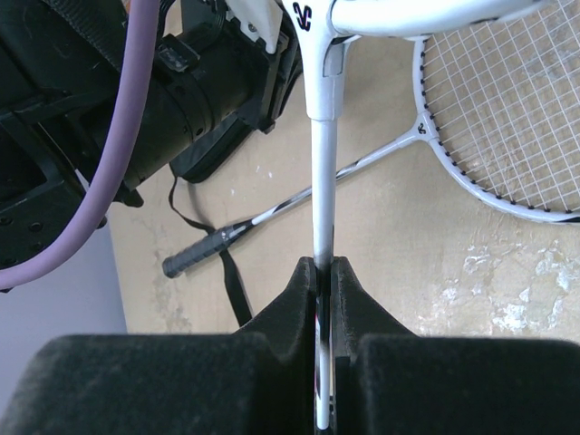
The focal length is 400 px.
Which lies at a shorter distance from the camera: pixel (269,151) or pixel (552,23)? Pixel (552,23).
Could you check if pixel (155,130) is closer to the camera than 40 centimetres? Yes.
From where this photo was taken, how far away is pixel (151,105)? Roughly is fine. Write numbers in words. Twenty-two centimetres.
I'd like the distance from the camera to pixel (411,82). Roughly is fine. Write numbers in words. Twenty-nine centimetres.
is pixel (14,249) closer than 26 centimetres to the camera Yes.
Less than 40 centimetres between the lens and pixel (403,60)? Yes.
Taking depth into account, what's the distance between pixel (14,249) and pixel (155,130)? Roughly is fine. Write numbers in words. Nine centimetres.
